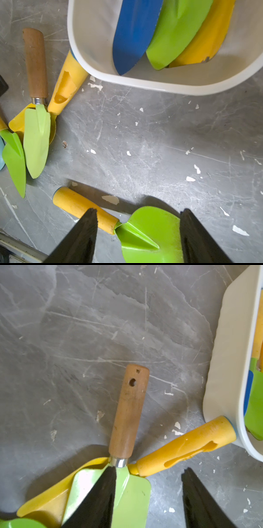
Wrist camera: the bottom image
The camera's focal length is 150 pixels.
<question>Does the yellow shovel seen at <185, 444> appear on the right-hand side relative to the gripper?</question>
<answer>Yep</answer>
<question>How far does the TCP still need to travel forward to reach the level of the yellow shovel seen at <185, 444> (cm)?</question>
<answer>4</answer>
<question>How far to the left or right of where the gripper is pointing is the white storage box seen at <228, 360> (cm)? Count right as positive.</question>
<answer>9</answer>
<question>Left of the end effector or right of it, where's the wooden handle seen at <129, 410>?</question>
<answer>left</answer>
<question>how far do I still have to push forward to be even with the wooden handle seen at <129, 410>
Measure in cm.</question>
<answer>5</answer>
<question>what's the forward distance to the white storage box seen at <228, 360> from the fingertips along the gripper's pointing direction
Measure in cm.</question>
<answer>10</answer>
